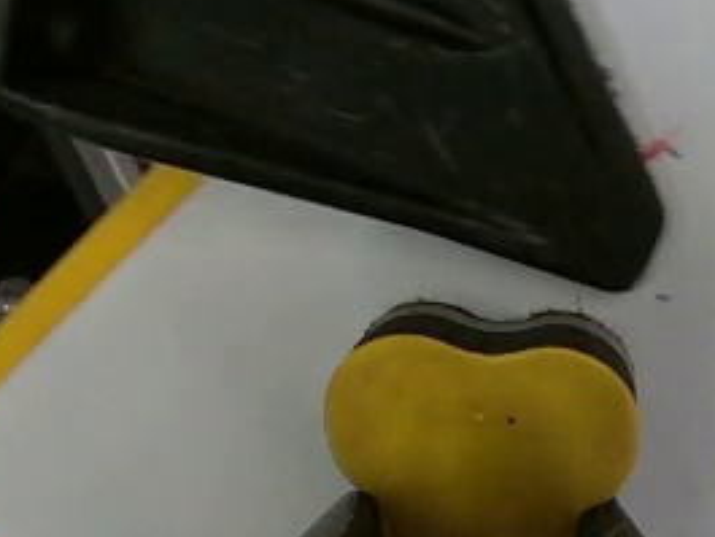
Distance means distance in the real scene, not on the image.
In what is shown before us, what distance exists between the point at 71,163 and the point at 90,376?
180mm

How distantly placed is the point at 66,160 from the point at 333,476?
20.1 cm

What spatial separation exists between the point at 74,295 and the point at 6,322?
1.2 centimetres

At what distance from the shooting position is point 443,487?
5.29 inches

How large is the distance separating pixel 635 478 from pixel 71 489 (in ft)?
0.276

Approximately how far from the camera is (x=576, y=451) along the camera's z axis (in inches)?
5.11

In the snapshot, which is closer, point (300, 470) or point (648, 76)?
point (648, 76)

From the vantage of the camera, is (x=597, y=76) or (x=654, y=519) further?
(x=654, y=519)

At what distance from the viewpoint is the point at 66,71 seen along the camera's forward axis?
0.423 feet

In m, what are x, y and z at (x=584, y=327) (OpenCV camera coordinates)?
(0.030, 0.008, 0.138)

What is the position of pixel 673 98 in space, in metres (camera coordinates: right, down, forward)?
(0.040, -0.022, 0.133)

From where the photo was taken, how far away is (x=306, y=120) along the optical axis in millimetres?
130

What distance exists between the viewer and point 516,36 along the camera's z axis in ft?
0.410

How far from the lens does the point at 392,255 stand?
0.473 ft

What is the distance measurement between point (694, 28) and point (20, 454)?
11.3 centimetres

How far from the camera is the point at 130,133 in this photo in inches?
4.96

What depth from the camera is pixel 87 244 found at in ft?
0.505

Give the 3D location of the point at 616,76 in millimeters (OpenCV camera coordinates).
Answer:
(32, -24, 132)

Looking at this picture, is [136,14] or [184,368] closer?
[136,14]

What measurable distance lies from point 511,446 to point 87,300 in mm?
64

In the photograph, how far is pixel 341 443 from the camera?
137mm
